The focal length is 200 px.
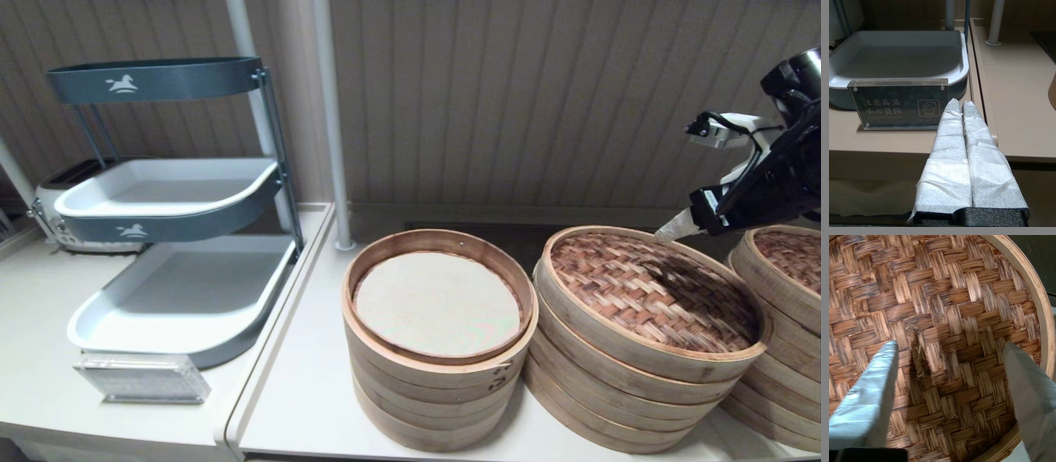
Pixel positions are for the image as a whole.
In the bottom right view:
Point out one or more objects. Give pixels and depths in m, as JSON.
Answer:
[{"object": "weave", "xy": [908, 300], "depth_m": 0.176}]

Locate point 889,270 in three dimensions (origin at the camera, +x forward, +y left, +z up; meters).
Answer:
(0.174, 0.045, 0.068)

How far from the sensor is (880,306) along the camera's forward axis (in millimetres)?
174

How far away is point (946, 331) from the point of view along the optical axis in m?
0.181

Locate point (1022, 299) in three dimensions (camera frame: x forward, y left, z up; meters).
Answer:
(0.195, -0.075, 0.046)

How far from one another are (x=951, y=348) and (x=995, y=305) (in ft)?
0.184

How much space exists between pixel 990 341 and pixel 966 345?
0.075 ft

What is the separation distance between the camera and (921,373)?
7.13 inches

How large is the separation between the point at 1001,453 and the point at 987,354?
0.309 feet

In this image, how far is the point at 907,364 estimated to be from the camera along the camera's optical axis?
0.589 ft

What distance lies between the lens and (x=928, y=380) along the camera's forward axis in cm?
18.2

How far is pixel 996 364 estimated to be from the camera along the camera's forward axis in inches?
7.51

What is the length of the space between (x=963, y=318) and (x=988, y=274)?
0.154 feet

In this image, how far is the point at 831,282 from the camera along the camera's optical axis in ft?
0.566

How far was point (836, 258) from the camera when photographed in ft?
0.566
